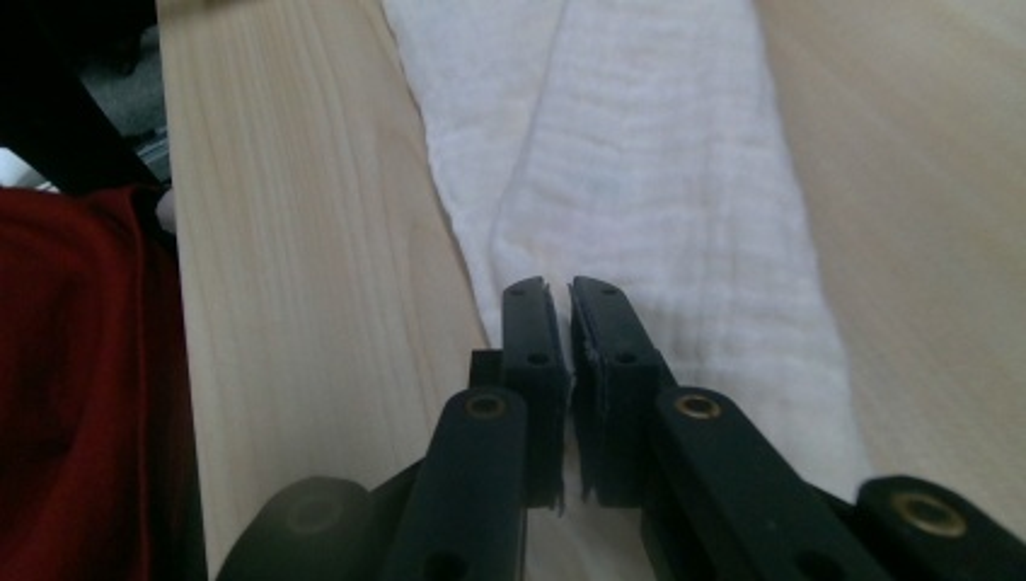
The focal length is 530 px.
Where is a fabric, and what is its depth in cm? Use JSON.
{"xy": [611, 163], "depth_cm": 13.9}
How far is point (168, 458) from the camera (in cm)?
20.0
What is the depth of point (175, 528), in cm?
19.4
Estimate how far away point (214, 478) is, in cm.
12.3
